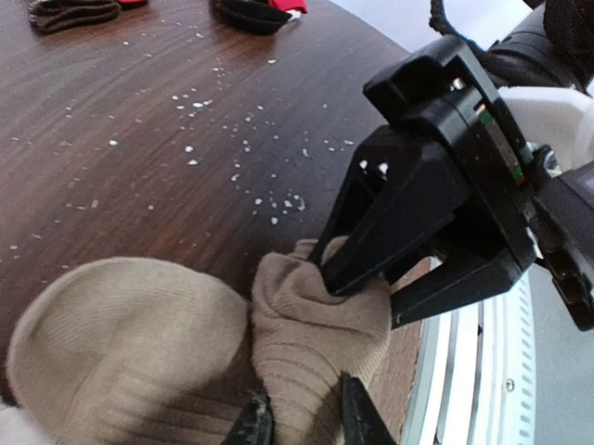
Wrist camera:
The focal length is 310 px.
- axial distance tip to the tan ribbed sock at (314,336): 1 cm
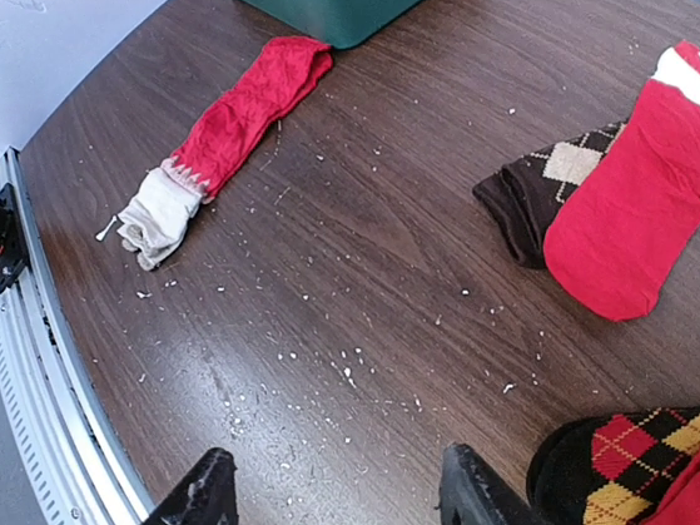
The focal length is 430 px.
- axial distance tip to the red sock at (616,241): 14 cm
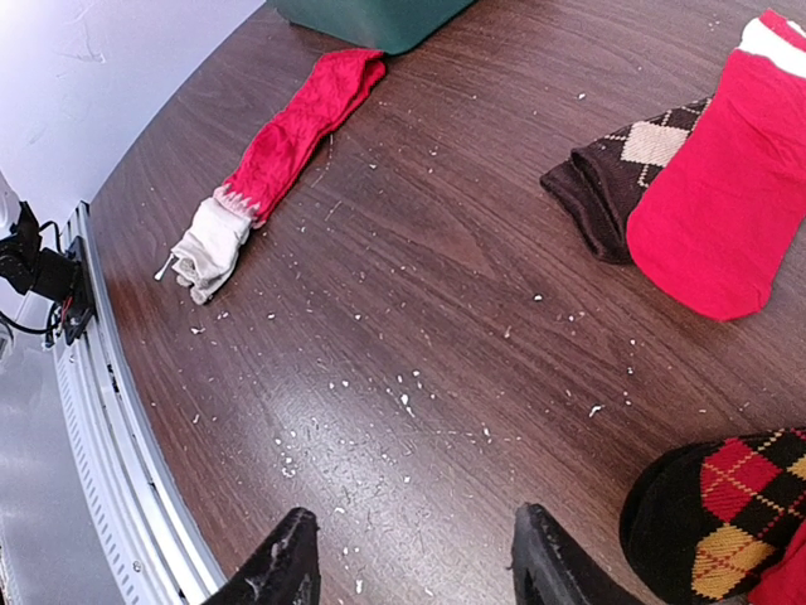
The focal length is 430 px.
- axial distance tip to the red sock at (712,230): 11 cm
